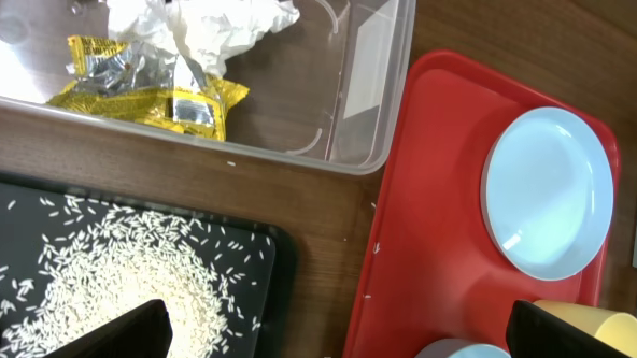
the black tray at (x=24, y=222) left-right relation to gripper	left
forward distance from the fingertips along the gripper's axis to the black tray	13 cm
